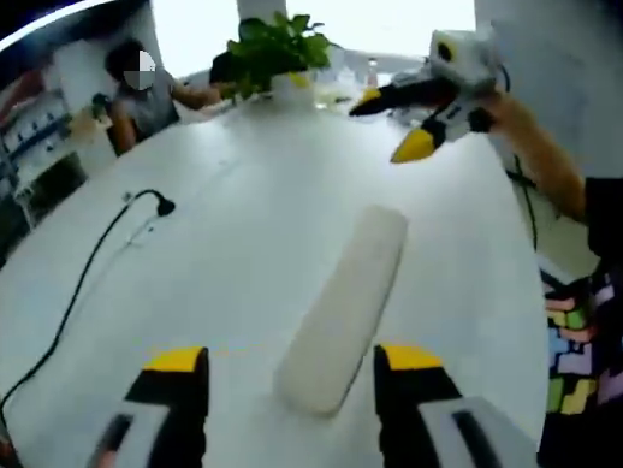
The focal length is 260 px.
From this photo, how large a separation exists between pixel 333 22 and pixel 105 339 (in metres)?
2.662

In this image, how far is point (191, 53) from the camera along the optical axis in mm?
2496

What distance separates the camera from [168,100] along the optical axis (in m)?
1.059

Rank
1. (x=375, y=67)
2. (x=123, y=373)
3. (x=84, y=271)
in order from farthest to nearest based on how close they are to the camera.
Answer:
1. (x=375, y=67)
2. (x=84, y=271)
3. (x=123, y=373)

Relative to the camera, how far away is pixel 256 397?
178 millimetres

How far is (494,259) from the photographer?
264 mm

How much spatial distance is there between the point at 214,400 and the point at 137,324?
0.138m

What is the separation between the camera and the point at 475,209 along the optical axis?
33.9 centimetres

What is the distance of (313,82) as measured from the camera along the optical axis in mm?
751

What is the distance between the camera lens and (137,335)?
0.219 metres

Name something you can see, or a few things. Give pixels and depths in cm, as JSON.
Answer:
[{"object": "closed cutlery case", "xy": [343, 308], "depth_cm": 22.5}]

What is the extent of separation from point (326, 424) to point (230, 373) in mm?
97

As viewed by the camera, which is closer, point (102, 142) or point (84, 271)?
point (84, 271)

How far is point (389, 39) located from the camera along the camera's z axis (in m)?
1.674

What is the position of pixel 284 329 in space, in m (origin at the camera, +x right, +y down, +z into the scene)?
(-0.025, 0.091, 0.228)

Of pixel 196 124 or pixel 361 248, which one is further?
pixel 196 124

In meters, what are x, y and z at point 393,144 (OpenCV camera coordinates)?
(0.188, -0.200, 0.523)

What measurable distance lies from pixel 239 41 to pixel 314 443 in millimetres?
1055
